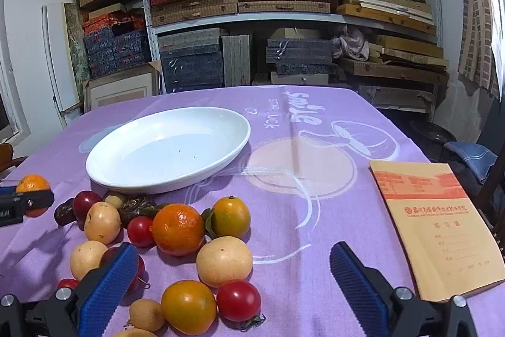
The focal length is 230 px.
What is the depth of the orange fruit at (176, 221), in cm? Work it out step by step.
Real size ≈ 4.5 cm
Edge pixels: (171, 203), (185, 255)
Size in pixels = √((185 − 171)² + (255 − 203)²) = 54 px
Depth = focal length × real size ÷ size in pixels = 230 × 4.5 ÷ 54 = 19.2 cm
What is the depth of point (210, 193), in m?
0.27
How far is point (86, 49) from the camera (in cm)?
130.5
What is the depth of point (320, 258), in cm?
18.3
